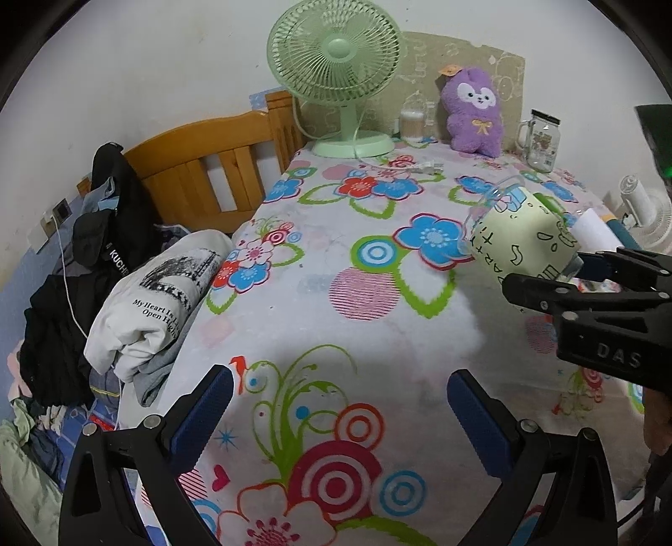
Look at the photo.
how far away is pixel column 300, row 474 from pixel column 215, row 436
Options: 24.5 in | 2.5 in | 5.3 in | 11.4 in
2.5 in
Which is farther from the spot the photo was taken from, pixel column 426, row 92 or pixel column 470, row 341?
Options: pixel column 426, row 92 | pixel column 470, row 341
pixel column 426, row 92
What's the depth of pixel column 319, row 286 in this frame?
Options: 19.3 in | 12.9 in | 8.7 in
8.7 in
